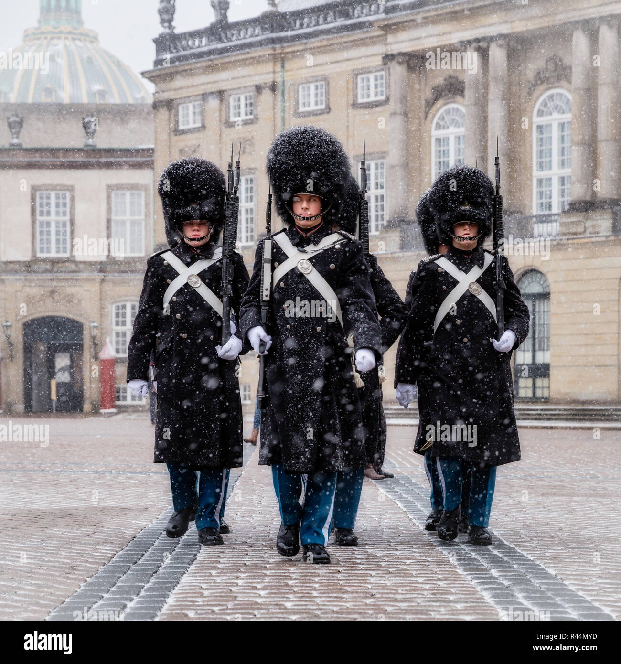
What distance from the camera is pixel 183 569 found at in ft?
18.8

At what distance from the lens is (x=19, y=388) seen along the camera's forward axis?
123ft

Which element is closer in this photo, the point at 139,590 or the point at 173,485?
the point at 139,590

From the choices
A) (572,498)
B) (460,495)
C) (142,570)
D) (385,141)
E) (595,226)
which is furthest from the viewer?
(385,141)

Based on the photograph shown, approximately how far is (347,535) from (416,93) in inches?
1097

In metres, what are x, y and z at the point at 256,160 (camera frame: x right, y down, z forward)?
(-1.73, -5.49, 36.12)

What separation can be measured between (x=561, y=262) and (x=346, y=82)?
9.66m

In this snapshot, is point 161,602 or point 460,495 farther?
point 460,495

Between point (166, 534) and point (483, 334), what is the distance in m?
2.31

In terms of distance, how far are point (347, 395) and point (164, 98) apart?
1321 inches

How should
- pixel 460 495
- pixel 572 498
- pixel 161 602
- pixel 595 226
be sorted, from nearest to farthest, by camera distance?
pixel 161 602 < pixel 460 495 < pixel 572 498 < pixel 595 226

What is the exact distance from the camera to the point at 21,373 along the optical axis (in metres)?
37.5

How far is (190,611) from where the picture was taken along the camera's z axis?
469cm

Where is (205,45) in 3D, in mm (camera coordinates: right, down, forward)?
(-3504, -9528, 37562)

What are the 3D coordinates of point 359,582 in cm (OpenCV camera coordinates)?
(24, 120, 542)

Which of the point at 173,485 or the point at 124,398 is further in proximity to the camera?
the point at 124,398

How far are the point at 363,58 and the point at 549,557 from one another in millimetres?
29639

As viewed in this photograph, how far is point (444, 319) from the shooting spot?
22.8 ft

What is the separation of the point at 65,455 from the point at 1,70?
181ft

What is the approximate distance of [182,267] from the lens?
274 inches

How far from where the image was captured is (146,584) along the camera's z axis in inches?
210

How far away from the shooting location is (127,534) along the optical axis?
23.9 ft

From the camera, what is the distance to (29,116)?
52688 millimetres
